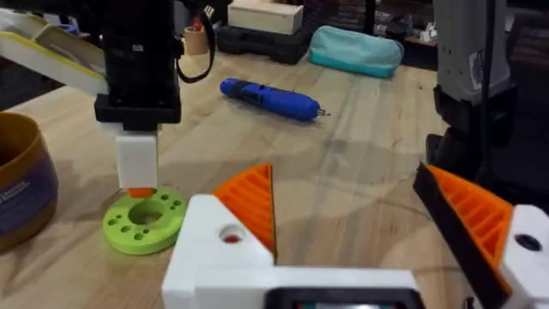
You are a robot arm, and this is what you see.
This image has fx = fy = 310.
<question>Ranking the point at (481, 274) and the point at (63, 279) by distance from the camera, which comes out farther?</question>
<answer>the point at (63, 279)</answer>
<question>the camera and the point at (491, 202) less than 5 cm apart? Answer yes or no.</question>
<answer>no</answer>
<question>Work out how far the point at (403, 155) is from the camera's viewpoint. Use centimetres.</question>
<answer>50 cm</answer>
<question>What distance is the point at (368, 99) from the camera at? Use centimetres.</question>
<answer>68 cm</answer>
